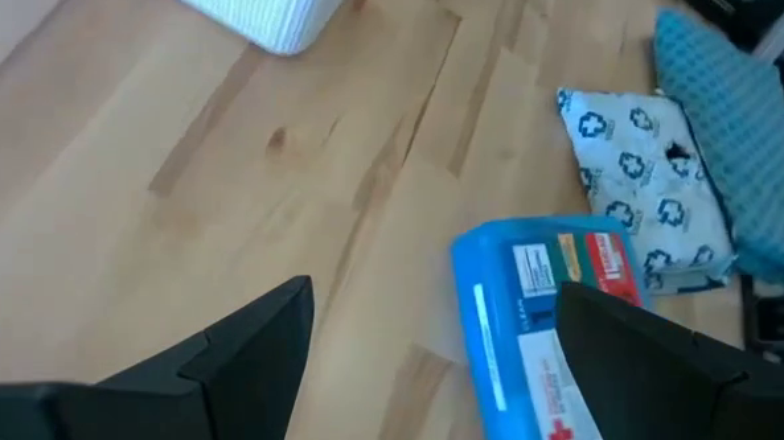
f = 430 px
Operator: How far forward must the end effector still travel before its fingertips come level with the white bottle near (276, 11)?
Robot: The white bottle near (276, 11) is 0.183 m ahead.
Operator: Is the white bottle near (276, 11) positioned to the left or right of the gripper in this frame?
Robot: The answer is left.
